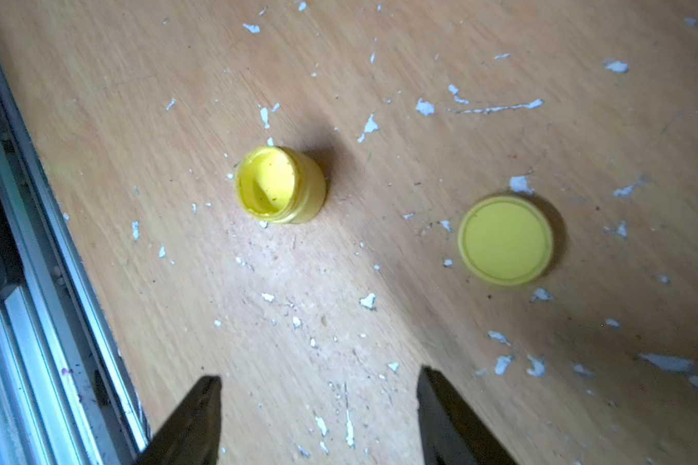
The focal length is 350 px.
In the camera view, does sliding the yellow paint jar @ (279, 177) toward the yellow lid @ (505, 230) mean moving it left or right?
right

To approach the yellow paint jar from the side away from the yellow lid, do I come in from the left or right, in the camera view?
left

